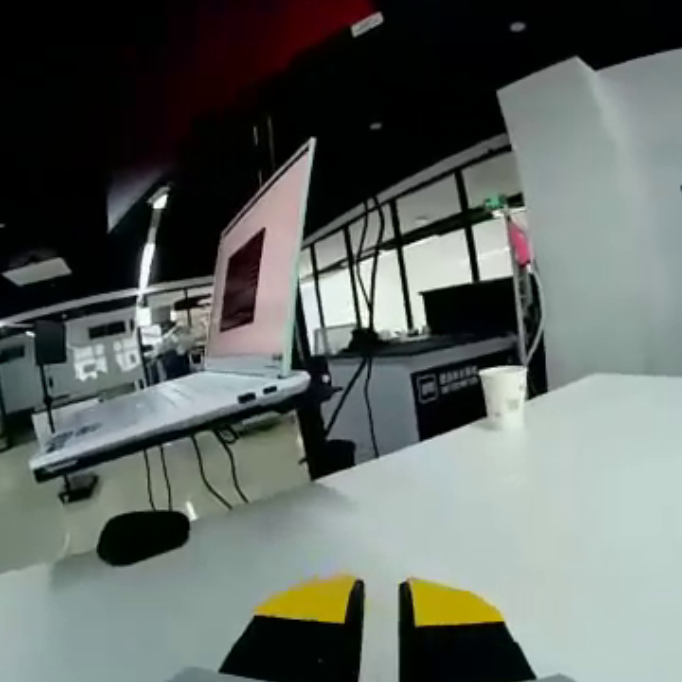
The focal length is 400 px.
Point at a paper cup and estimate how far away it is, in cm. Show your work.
Position in the image: (504, 394)
Edges: (502, 366), (502, 423)
Apparent span = 423 - 366 = 57 px
Physical span ≈ 8.1 cm
Distance from the camera = focal length × physical span / apparent span = 400 × 8.1 / 57 = 56.8 cm
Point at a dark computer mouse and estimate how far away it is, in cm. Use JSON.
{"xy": [143, 535], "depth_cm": 31.9}
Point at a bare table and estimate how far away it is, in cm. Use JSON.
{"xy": [595, 512], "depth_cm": 28.7}
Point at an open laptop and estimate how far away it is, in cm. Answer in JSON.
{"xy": [216, 351], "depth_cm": 55.7}
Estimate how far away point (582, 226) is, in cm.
204.8
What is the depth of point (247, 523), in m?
0.370
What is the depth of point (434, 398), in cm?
216.6
